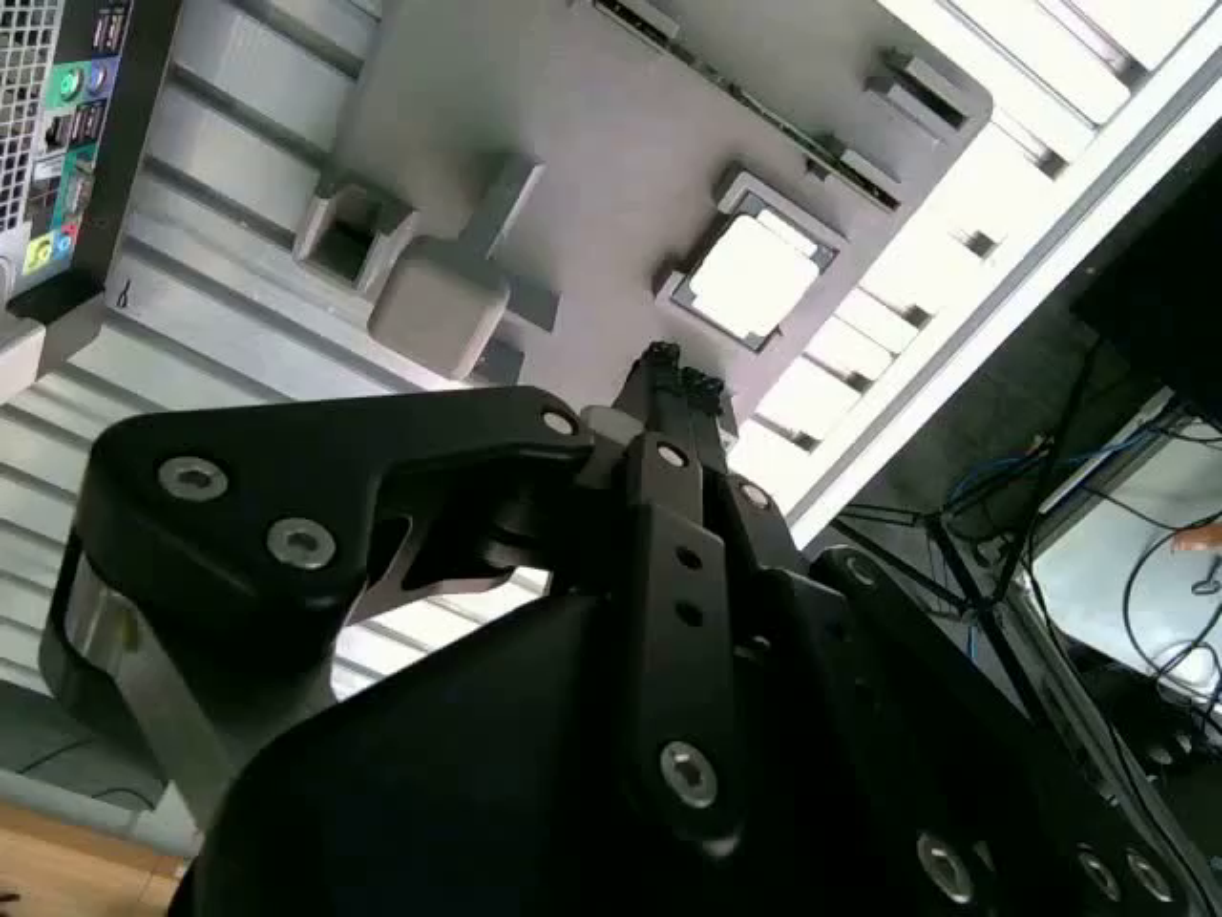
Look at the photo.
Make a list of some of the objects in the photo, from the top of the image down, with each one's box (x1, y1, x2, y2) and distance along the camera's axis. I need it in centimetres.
gray plastic board: [336, 0, 991, 418], 30.3 cm
white square block: [369, 239, 510, 380], 19.2 cm

